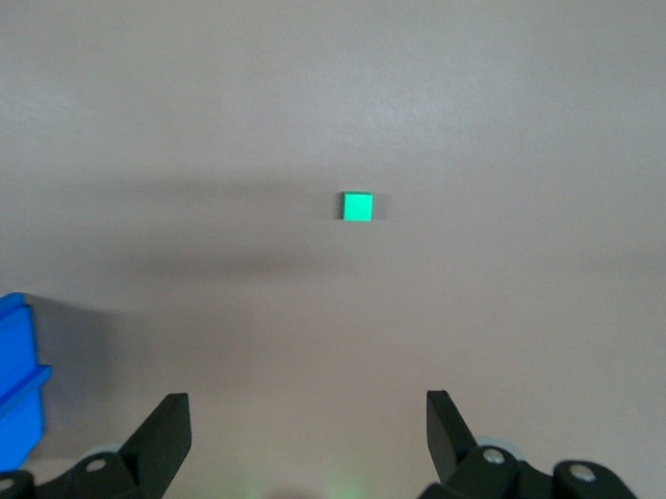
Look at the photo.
Measure the straight-line distance from the spot at pixel (611, 467) to the spot at pixel (518, 451). [cm] A rough figure will do.
That's roughly 17 centimeters.
distance camera the spot at pixel (552, 85)
[cm] A rough figure will do.
Approximately 53 centimeters.
Give me the depth of the spot at pixel (518, 451). [cm] A rough figure will do.
It's about 67 centimeters away.
Figure out whether the spot at pixel (618, 466) or the spot at pixel (578, 199) is nearer the camera.
It's the spot at pixel (578, 199).
Report the depth value at the spot at pixel (351, 386). [cm] A rough figure will do.
Close to 64 centimeters.
I want to know how far the spot at pixel (531, 27) is from the camera. [cm] A rough figure will do.
The camera is 51 centimeters from the spot at pixel (531, 27).
At what distance from the camera does the spot at pixel (611, 467) appear in cm? A rough figure will do.
Depth: 69 centimeters.
I need the actual distance from the spot at pixel (351, 386) to the spot at pixel (531, 27), not the on-screen one. [cm] A rough figure will do.
That's roughly 56 centimeters.
